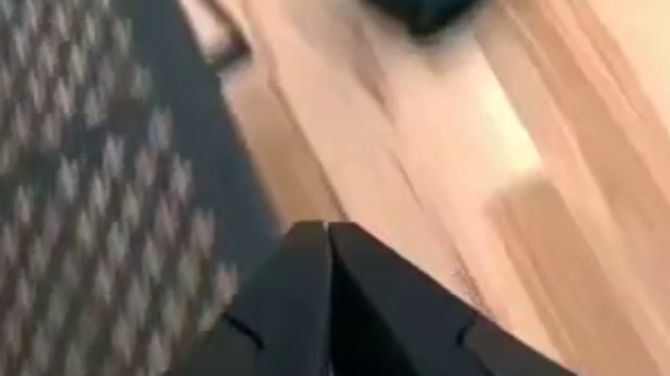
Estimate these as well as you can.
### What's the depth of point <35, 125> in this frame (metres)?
Maybe 0.211 m.

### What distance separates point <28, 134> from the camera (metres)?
About 0.210 m from the camera.

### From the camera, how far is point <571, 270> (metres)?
About 0.325 m from the camera.

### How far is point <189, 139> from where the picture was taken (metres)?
Point <189, 139> sits about 0.200 m away.

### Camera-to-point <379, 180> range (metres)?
Point <379, 180> sits about 0.346 m away.

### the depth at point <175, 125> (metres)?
Roughly 0.201 m.

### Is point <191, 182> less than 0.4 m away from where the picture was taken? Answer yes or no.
Yes.

